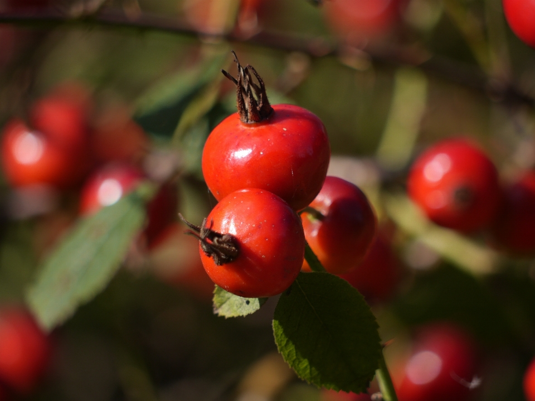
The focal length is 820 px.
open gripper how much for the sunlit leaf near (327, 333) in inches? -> 0.4 in
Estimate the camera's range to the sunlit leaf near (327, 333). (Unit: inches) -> 3.7 in
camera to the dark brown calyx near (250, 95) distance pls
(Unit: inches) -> 3.6 in
